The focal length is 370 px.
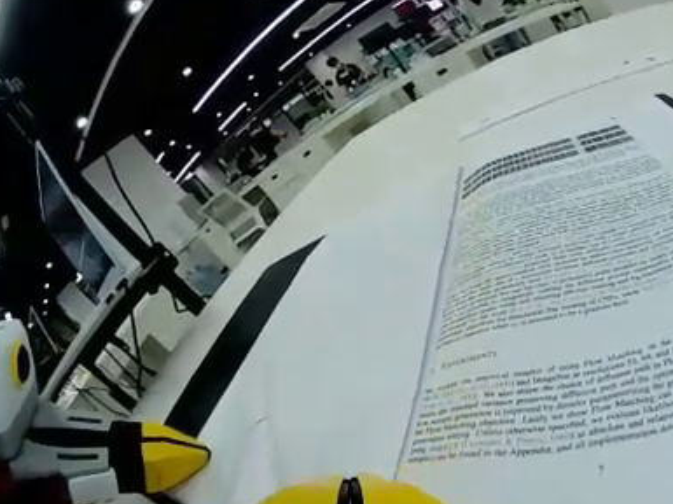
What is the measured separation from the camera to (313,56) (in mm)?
5437

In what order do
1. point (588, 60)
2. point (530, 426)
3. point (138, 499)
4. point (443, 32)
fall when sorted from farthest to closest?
1. point (443, 32)
2. point (588, 60)
3. point (138, 499)
4. point (530, 426)

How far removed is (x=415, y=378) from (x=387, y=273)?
0.104m

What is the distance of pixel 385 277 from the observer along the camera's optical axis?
23.5 centimetres

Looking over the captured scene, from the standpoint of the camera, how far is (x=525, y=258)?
0.155 meters

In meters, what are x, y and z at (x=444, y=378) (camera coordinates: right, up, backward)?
(0.042, -0.047, -0.131)

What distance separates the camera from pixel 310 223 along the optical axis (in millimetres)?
535

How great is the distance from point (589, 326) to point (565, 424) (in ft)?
0.124

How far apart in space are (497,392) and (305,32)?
6364 millimetres

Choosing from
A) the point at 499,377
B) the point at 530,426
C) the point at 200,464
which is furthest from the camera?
the point at 200,464

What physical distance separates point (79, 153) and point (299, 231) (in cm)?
468.5

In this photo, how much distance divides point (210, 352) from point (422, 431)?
1.031 ft

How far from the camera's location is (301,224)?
0.568 metres

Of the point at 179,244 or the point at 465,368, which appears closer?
the point at 465,368

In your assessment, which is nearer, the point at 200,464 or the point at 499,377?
the point at 499,377

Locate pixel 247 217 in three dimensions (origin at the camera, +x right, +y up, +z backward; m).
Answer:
(-0.792, 0.320, -3.246)

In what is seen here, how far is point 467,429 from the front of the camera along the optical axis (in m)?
0.105

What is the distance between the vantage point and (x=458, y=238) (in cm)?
21.0

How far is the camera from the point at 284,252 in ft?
1.648

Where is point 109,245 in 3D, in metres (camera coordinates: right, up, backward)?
(-0.299, 0.020, -0.424)

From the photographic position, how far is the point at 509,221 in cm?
18.8

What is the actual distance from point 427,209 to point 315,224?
249 millimetres

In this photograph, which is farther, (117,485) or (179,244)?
(179,244)
